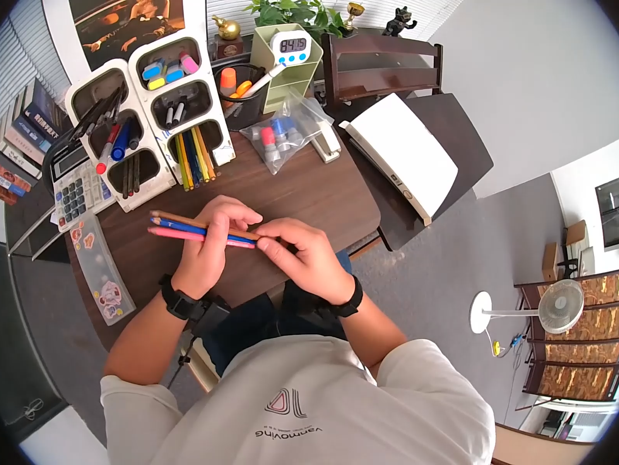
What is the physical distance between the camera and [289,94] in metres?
0.38

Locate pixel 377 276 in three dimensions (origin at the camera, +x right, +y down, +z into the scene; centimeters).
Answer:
(37.2, 24.3, 124.7)

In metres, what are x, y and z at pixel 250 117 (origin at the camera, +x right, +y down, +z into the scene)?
(-0.111, -0.212, 0.397)

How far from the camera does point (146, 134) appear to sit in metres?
0.25

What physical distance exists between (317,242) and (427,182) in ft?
1.38

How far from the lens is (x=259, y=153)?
0.39m

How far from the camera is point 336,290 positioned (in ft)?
1.07

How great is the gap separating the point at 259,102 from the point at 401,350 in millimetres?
506

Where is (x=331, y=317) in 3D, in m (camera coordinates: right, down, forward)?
(0.034, 0.130, 0.348)

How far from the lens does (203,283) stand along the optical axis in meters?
0.27

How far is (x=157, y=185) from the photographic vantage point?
1.016ft

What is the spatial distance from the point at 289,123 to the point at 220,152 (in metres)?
0.14

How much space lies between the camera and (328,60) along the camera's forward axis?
50.3 centimetres

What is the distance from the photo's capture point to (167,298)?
0.26m

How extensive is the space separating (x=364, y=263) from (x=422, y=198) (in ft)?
2.37

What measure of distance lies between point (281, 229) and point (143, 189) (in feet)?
0.75

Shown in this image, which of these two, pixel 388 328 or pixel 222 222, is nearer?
pixel 222 222

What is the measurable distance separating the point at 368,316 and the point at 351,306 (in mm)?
69

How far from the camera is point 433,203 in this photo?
1.841 feet
